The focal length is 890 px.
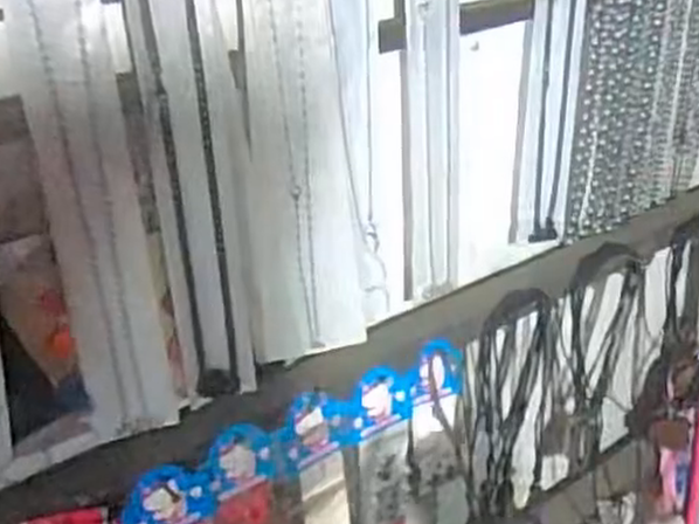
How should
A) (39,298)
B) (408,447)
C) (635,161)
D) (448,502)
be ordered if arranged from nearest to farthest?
(39,298) < (408,447) < (635,161) < (448,502)

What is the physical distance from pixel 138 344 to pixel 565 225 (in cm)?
33.9

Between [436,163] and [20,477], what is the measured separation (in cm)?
30.0

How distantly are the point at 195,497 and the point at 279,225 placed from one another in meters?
0.158

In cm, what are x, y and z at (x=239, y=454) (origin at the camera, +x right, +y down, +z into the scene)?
(-6.1, 10.9, 51.4)

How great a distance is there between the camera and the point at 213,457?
505 millimetres

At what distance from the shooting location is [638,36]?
621mm

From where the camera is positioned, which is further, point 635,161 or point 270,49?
point 635,161

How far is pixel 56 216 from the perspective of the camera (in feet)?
1.431

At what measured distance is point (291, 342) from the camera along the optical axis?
53.8 cm

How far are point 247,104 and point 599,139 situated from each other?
301mm

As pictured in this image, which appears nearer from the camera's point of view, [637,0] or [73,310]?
[73,310]

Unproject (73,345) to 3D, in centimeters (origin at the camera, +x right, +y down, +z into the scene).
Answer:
(-14.0, 4.3, 47.4)

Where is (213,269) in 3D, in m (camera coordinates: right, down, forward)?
(-0.072, 0.004, 0.491)

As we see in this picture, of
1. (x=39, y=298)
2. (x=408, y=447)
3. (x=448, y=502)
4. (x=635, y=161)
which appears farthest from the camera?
(x=448, y=502)

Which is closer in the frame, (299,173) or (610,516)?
(299,173)

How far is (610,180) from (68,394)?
42.0 cm

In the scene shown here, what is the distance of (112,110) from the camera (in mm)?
427

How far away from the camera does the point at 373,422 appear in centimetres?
57.1

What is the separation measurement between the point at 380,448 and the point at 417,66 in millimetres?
247

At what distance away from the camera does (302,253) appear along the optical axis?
51.4 centimetres

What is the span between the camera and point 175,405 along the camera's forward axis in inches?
19.93

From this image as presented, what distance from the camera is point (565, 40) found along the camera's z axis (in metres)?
0.584
